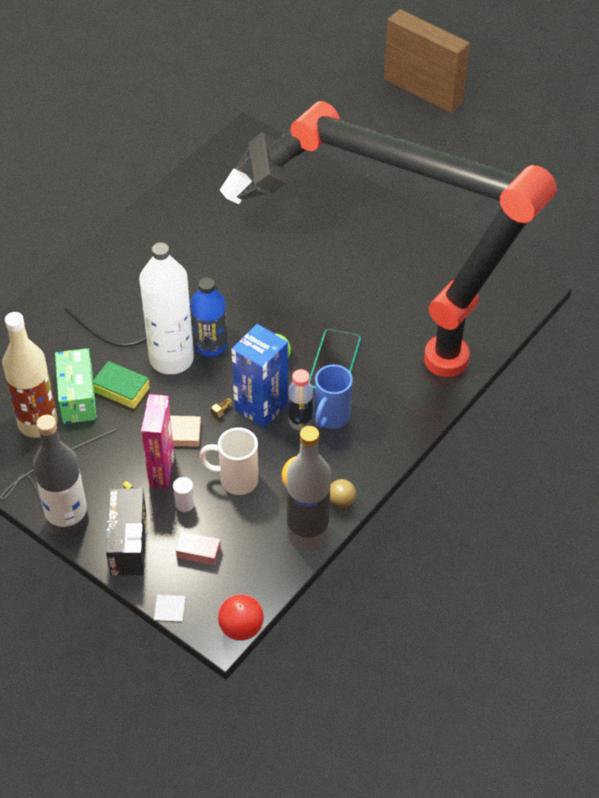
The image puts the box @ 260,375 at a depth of nine feet.
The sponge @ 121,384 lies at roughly nine feet from the camera.
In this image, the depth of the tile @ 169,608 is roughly eight feet.
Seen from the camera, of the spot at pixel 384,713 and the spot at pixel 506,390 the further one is the spot at pixel 506,390.
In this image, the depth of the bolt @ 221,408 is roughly nine feet.
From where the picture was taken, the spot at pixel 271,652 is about eleven feet away.
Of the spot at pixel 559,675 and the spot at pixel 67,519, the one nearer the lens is the spot at pixel 67,519.
